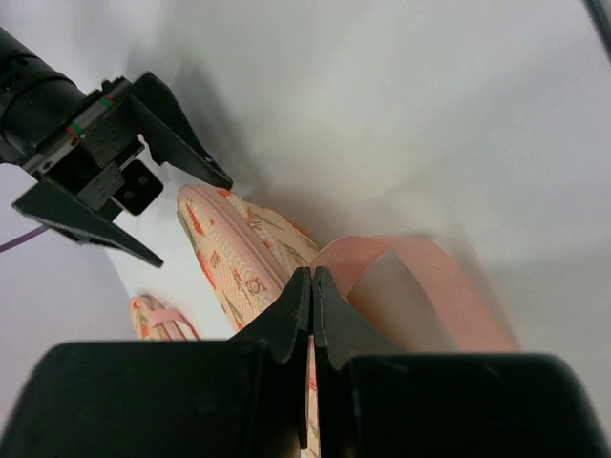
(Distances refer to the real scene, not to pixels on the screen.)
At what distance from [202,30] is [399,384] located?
266 millimetres

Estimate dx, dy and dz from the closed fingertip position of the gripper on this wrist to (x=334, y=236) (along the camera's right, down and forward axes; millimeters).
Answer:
(14, -15, 78)

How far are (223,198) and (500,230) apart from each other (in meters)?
0.135

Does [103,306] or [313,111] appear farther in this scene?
[103,306]

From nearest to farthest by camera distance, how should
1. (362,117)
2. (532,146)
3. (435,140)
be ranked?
(532,146)
(435,140)
(362,117)

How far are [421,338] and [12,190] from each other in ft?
2.261

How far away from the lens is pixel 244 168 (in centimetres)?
26.6

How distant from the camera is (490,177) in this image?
5.92 inches

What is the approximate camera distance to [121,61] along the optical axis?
1.108ft

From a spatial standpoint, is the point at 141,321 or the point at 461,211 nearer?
the point at 461,211

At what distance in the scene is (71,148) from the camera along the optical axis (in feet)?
0.708

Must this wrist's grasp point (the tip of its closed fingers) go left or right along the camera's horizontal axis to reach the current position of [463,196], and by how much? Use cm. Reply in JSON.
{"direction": "right", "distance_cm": 6.5}

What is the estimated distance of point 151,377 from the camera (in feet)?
0.106

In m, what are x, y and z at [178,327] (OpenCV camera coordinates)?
(-0.183, 0.136, 0.513)

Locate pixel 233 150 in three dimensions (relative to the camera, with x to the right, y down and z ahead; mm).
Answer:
(-55, -57, 267)

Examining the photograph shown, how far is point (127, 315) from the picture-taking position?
0.659 m

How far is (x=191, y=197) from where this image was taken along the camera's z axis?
20.2cm

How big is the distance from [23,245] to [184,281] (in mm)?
357

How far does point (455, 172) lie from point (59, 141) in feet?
0.696

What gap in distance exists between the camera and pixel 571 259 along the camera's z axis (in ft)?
0.461

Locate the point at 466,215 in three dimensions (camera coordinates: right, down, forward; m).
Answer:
(0.069, -0.006, 0.164)

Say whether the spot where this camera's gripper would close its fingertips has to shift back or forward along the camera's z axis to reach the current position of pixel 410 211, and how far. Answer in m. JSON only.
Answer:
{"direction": "forward", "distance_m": 0.034}

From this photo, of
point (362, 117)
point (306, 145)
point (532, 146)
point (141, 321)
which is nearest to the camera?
point (532, 146)

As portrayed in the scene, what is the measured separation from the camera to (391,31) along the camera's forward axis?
0.512 feet

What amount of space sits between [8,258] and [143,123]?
0.512 m

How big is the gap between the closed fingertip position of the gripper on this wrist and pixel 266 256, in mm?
39

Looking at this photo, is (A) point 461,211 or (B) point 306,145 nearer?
(A) point 461,211
